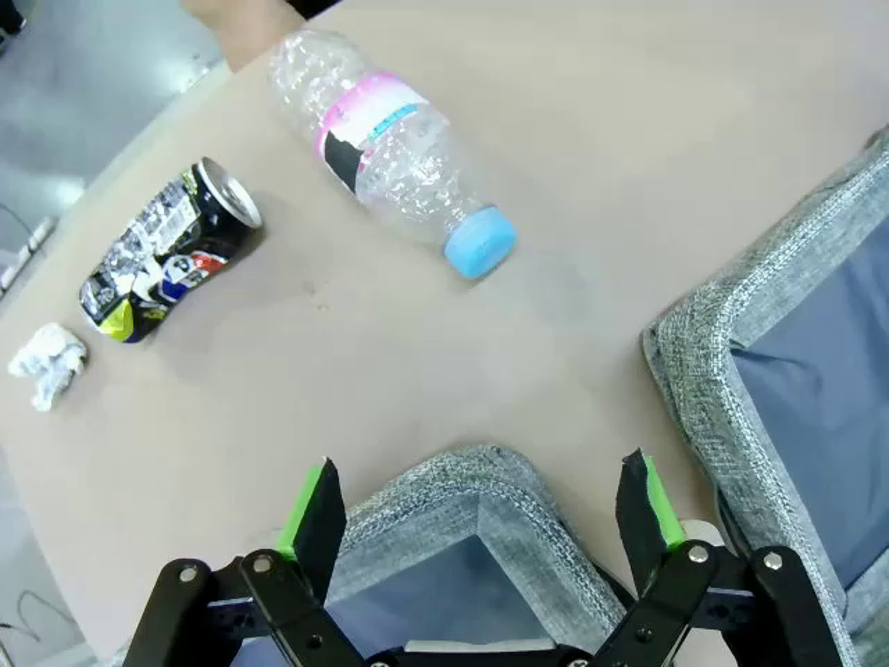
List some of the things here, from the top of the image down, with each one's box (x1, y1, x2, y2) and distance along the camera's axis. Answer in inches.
- clear plastic bottle: [269, 29, 517, 279]; 8.4 in
- gray fabric storage bin: [643, 131, 889, 666]; 8.3 in
- crushed black can: [79, 157, 261, 343]; 8.9 in
- crumpled white tissue: [8, 322, 86, 411]; 10.6 in
- gray fabric storage bin: [233, 445, 625, 667]; 8.9 in

